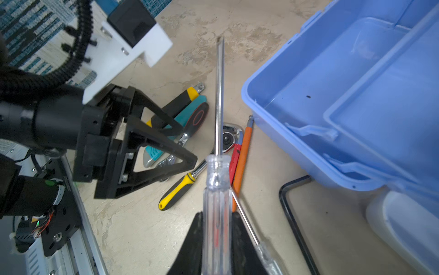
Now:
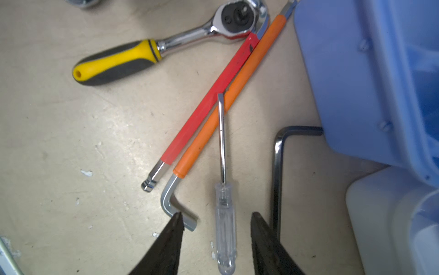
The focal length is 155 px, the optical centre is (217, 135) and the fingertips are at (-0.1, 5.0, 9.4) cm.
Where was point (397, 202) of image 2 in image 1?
[376, 211]
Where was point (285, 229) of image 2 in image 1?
out of view
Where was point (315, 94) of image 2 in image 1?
[291, 156]
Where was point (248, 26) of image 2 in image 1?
[231, 142]
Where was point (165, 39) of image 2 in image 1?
[195, 169]
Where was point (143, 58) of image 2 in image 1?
[187, 183]
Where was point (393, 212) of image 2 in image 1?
[377, 218]
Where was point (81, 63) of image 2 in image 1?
[161, 199]
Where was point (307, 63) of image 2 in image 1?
[275, 141]
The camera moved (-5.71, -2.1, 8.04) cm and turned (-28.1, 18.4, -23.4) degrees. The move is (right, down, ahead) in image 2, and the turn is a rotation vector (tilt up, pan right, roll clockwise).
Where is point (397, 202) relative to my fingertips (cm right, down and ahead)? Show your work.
In image 1: (376, 211)
Lens distortion: small
Corrected for the turn = (376, 211) rotated by (28.1, -18.4, 23.4) degrees = (269, 156)
Parallax in x = 269 - 397 = -128 px
Pixels from centre = 269 - 217 = 52 px
Depth = (focal length * move right - pixels from centre * move ahead) / parallax = (155 * (-5.71) - 52 * 8.04) / (-128) = (-885.05 - 418.08) / (-128) = -1303.13 / (-128) = 10.2 cm
Right of the camera ≈ 12.0 cm
Down from the camera ≈ 4.1 cm
From the fingertips = (right, down, depth) - fingertips = (12.0, 4.1, 10.2) - (-0.1, 5.0, 9.4) = (12.1, -0.9, 0.8) cm
Would the fingertips close on that exact spot? no
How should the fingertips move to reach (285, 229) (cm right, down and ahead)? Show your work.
In image 1: out of view, so can't triangulate
Depth ≈ 14.9 cm
Right of the camera ≈ 6.6 cm
Down from the camera ≈ 8.5 cm
From the fingertips = (right, down, depth) - fingertips = (6.6, 8.5, 14.9) - (-0.1, 5.0, 9.4) = (6.7, 3.5, 5.5) cm
Would the fingertips close on that exact spot? no
